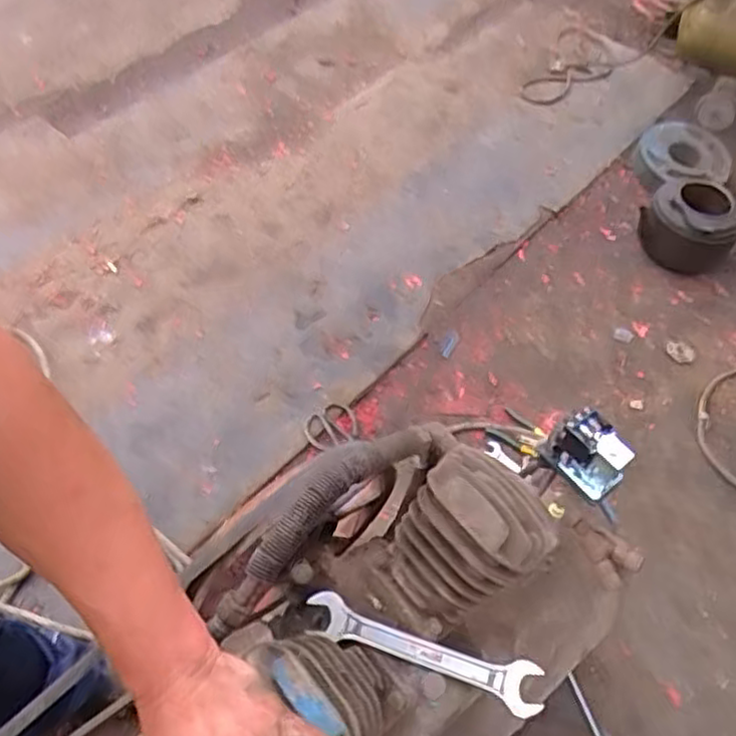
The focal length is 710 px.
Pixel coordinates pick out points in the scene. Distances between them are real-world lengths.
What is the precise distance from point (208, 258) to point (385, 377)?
534mm

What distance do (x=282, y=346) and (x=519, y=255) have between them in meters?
0.606

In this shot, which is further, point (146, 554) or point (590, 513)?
point (590, 513)

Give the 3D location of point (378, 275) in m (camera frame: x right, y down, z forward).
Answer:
(0.024, -0.222, 1.703)

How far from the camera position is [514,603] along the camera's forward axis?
2.850 feet

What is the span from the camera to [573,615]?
891mm

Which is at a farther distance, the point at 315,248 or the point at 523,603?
the point at 315,248

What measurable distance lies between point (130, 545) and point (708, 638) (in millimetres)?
1160

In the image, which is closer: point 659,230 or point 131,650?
point 131,650

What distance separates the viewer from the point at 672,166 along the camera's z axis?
1775mm

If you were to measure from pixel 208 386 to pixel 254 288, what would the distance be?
0.275 metres

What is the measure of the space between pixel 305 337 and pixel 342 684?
3.505 ft

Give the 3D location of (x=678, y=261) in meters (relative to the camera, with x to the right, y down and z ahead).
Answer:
(0.762, -0.261, 1.733)

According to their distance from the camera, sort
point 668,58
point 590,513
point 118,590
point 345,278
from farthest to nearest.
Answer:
point 668,58
point 345,278
point 590,513
point 118,590

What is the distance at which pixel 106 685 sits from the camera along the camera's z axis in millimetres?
1103

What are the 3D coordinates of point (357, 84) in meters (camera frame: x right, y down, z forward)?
(-0.031, -0.867, 2.173)

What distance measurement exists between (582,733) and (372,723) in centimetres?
77.0

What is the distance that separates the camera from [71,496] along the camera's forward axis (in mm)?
428

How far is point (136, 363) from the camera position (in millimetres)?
1538

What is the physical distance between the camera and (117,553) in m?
0.447

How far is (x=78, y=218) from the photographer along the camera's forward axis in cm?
177.1

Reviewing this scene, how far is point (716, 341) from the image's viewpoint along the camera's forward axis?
62.87 inches

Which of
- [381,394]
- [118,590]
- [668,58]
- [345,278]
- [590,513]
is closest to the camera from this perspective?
[118,590]
